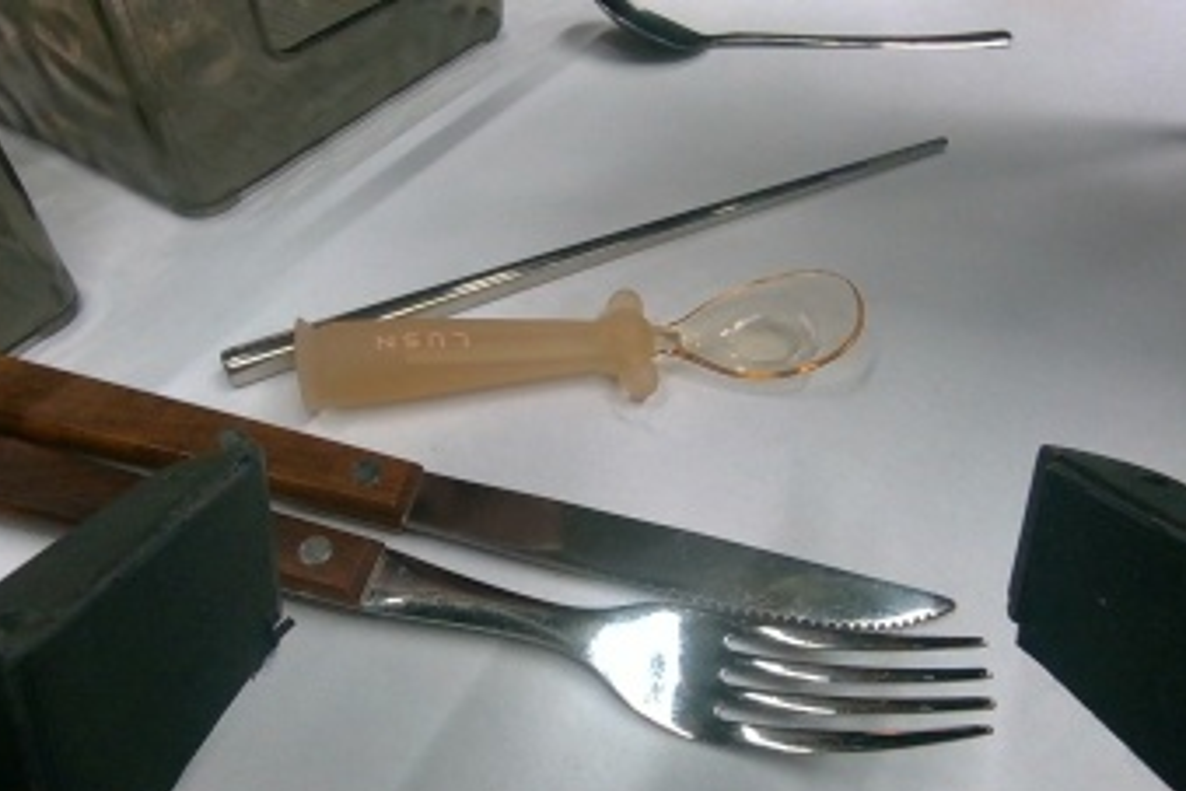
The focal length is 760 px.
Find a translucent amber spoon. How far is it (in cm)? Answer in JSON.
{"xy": [778, 327], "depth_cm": 19.5}
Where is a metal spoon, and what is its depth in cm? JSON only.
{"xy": [659, 33], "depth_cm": 28.0}
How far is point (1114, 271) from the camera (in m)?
0.223
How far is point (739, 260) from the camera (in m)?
0.211
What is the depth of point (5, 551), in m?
0.140
